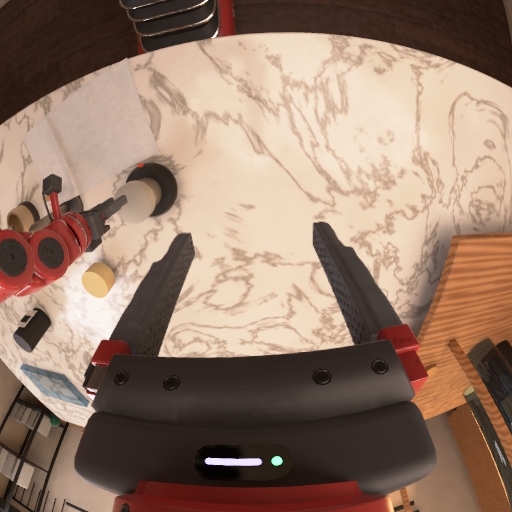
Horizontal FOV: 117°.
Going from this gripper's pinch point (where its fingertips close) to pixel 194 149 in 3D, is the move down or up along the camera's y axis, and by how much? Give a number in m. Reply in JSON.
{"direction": "up", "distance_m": 0.244}

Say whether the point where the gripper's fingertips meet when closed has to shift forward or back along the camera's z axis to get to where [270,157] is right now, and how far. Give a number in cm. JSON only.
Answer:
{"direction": "forward", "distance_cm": 40.2}

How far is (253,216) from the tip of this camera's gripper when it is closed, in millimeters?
485

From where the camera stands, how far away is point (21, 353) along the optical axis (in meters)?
1.043

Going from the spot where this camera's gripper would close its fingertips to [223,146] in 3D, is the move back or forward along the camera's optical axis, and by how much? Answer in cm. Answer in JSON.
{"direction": "forward", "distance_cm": 38.7}

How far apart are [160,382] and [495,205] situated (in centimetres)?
107.4

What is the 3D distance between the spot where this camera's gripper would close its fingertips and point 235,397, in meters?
0.125

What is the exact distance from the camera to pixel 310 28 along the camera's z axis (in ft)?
2.962

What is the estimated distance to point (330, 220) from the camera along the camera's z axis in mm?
650

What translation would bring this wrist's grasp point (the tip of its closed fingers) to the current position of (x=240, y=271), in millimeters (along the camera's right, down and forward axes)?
(-42, 57, 558)

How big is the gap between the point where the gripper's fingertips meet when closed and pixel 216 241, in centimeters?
52.2

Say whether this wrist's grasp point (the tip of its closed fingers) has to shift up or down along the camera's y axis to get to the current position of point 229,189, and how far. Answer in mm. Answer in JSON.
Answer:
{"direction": "up", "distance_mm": 153}

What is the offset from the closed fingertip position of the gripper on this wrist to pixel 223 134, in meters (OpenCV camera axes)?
(-0.074, -0.273, 0.372)

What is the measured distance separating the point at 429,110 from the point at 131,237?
2.998 feet

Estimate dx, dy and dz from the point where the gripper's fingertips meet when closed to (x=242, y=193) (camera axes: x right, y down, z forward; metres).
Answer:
(-0.031, -0.144, 0.446)

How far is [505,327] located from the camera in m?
0.731

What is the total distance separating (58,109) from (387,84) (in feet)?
2.884

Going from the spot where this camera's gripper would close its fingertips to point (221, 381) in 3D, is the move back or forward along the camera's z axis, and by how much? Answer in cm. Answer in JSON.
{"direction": "back", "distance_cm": 11.3}

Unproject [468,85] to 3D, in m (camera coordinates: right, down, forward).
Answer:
(0.625, -0.501, 0.426)

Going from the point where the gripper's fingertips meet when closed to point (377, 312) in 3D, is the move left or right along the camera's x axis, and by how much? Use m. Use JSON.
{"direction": "right", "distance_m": 0.047}
